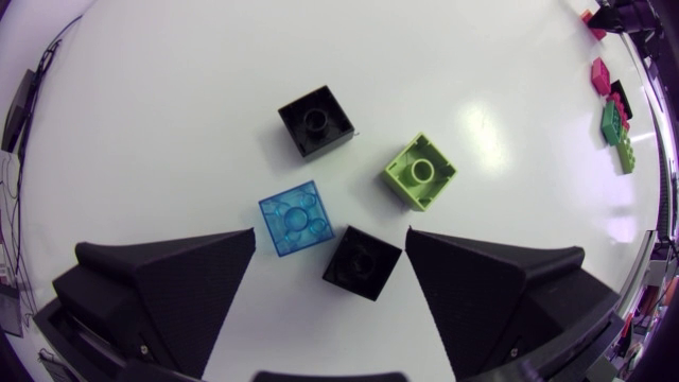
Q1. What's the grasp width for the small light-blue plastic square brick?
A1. Roughly 0.031 m.

